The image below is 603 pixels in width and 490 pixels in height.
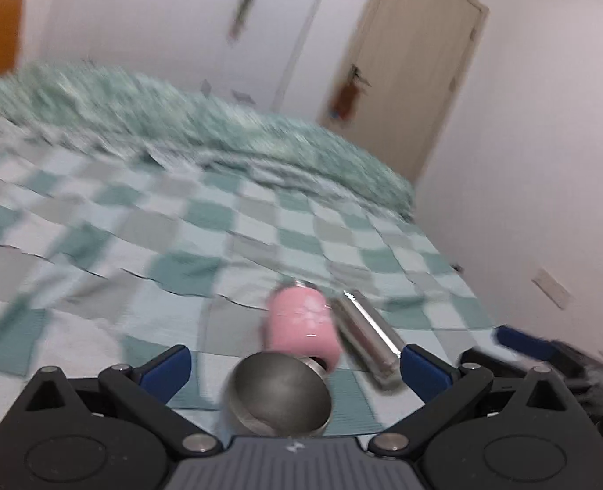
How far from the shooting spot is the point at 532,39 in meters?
1.406

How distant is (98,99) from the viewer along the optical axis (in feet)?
2.741

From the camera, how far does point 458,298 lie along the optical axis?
26.44 inches

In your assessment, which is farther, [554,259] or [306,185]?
[554,259]

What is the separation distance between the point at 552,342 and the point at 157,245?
1.711 feet

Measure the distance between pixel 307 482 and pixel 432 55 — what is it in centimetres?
250.9

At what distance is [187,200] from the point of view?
2.150 feet

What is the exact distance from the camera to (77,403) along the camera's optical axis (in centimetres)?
6.2

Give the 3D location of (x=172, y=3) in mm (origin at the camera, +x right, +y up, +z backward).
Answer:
(-783, 1503, -1496)

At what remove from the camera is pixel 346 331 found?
444 mm

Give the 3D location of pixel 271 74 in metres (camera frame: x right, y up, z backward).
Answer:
(-0.185, 1.070, -1.852)

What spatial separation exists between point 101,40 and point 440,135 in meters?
2.457

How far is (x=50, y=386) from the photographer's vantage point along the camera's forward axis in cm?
6.8

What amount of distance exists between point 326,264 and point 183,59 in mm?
1774

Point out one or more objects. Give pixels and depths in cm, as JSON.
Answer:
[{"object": "steel bottle", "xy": [366, 334], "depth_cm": 42.0}]

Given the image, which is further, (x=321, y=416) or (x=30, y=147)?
(x=30, y=147)

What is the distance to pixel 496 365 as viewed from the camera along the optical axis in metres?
0.153

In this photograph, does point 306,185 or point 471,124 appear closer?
point 306,185
